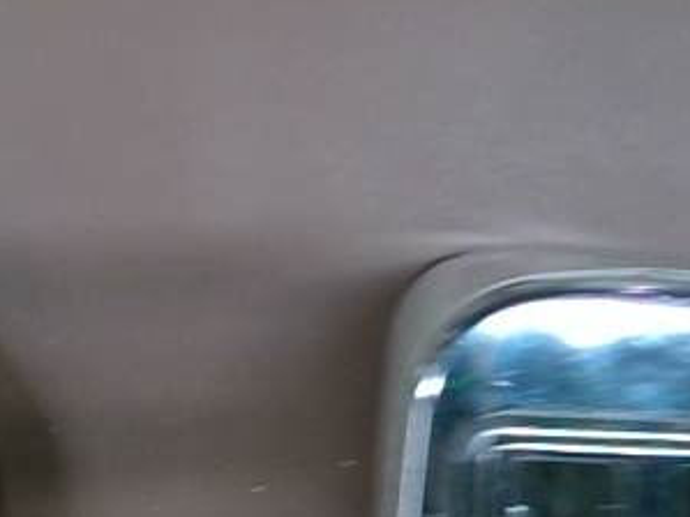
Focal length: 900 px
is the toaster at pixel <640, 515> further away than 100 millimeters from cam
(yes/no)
yes
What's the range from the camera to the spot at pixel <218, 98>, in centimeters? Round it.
Looks like 45 centimeters.
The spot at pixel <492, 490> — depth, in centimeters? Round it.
28 centimeters.
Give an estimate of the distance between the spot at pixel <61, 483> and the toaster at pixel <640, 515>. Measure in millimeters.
I'd say 308 millimeters.
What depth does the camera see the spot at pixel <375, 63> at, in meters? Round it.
Close to 0.45 meters.
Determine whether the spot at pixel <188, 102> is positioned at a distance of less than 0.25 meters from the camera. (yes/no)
no
